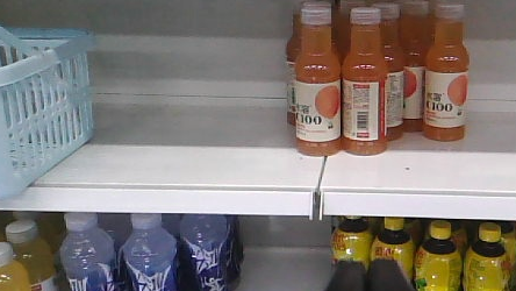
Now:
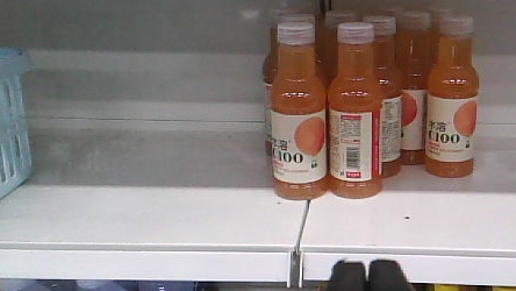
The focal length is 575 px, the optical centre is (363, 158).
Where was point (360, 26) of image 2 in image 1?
[369, 10]
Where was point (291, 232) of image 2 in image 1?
[312, 178]
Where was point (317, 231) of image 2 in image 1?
[334, 177]
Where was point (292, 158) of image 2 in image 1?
[312, 120]
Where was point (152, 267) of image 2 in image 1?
[201, 203]
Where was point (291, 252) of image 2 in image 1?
[312, 192]
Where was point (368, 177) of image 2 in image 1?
[375, 137]
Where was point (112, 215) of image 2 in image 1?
[165, 165]
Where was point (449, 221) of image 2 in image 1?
[442, 171]
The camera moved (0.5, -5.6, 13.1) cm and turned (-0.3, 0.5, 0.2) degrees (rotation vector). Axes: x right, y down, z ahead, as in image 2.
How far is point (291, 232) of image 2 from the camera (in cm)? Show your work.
Same point in image 1: (312, 178)
Lens distortion: small
Corrected for the turn = (312, 178) rotated by (0.3, -0.5, -0.2) degrees = (307, 175)
Disparity in y = 175 - 232 = -57 px
Pixels from centre = 175 - 158 = 17 px
Depth = (focal length · move down - pixels from centre · move ahead) / disparity = (575 · (-5.6) - 17 · 13.1) / (-57) = (-3220 - 222.7) / (-57) = -3442.7 / (-57) = 60.4 cm
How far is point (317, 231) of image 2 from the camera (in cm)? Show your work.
Same point in image 1: (334, 177)
Lens distortion: small
Corrected for the turn = (334, 177) rotated by (0.3, -0.5, -0.2) degrees = (329, 174)
Disparity in y = 174 - 231 = -57 px
Pixels from centre = 174 - 158 = 16 px
Depth = (focal length · move down - pixels from centre · move ahead) / disparity = (575 · (-5.6) - 16 · 13.1) / (-57) = (-3220 - 209.6) / (-57) = -3429.6 / (-57) = 60.2 cm
